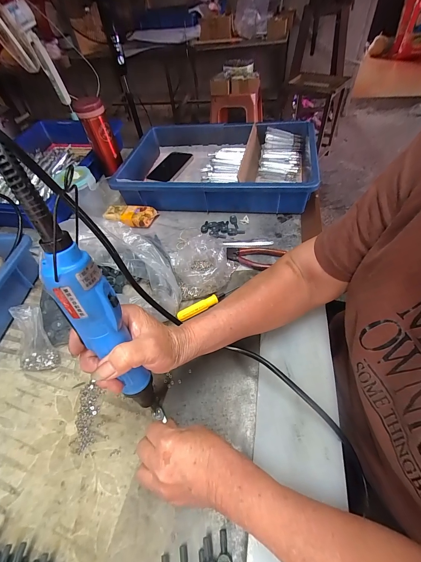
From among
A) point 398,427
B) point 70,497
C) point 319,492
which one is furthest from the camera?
point 70,497

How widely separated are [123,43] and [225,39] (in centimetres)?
54.8

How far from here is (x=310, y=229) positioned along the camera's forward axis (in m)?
0.526

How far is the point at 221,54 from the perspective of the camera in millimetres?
1461

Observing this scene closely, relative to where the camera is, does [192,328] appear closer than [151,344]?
No

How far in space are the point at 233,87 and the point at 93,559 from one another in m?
1.636

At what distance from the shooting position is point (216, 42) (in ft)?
4.451

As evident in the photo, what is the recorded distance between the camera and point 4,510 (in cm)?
28.3

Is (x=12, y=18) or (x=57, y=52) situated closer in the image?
(x=12, y=18)

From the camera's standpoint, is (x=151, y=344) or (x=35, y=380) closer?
(x=151, y=344)

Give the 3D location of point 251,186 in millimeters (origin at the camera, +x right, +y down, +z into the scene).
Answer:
(77, -177, 482)

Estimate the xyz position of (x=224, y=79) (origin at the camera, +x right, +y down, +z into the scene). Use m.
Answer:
(0.071, -1.001, 1.283)

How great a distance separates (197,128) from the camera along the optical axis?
66.6 centimetres

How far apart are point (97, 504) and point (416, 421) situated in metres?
0.324

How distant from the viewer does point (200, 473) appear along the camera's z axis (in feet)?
0.783

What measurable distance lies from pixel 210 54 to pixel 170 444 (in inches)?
73.84

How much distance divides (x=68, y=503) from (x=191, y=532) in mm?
139

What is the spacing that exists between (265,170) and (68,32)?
1.674m

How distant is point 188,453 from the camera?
0.802 feet

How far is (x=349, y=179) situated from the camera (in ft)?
4.958

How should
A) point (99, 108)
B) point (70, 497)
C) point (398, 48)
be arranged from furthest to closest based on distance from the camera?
point (398, 48), point (99, 108), point (70, 497)

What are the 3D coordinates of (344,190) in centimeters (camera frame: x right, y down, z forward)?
(76.6, -51.8, 147.1)

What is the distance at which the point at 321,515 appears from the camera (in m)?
0.213
